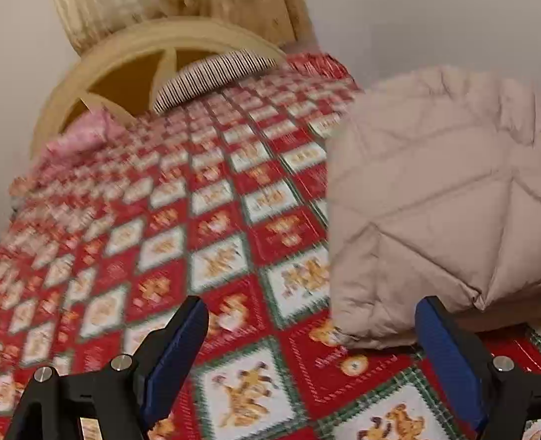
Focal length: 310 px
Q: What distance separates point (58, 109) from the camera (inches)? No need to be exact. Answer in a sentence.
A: Point (58, 109) is at a depth of 59 in.
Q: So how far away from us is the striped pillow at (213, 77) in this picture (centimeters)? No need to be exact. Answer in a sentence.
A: In this image, the depth of the striped pillow at (213, 77) is roughly 139 cm.
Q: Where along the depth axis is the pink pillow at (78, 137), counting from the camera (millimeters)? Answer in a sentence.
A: In camera coordinates, the pink pillow at (78, 137) has a depth of 1275 mm.
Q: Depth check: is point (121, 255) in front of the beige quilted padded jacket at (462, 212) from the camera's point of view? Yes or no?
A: No.
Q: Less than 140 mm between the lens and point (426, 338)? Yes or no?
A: Yes.
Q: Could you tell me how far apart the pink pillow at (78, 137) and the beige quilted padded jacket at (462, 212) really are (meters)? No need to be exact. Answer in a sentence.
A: The real-world distance between the pink pillow at (78, 137) and the beige quilted padded jacket at (462, 212) is approximately 1.61 m.
